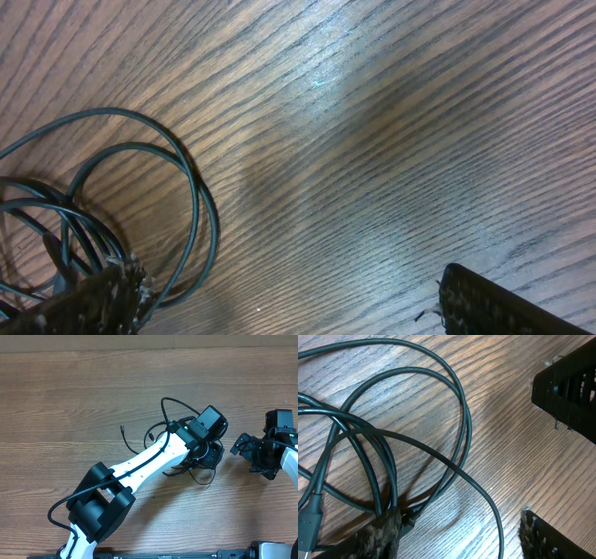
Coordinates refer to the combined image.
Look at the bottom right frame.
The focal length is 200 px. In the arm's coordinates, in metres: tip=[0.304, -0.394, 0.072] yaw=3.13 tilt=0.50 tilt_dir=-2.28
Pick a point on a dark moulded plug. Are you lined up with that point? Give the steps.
Dark moulded plug: at (307, 525)
Where the gripper would land: (432, 480)
Offset right in the picture ≈ -0.086 m
Offset up in the picture ≈ -0.022 m
Picture right, in the arm's axes = (cos(yaw), sin(yaw)) = (cos(3.13), sin(3.13)) = (-1.000, 0.012)
Picture up, in the arm's axes = (-sin(yaw), cos(yaw)) = (-0.012, -1.000)
Move = offset right * picture right + offset up * picture up = -0.086 * (-1.000, 0.012) + (-0.022) * (-0.012, -1.000) = (0.086, 0.021) m
New position = tip + move = (0.304, -0.394) + (0.086, 0.021) = (0.390, -0.373) m
Distance to move = sqrt(0.086^2 + 0.021^2) = 0.089 m
Lined up (within 0.02 m)? 0.089 >= 0.02, so no
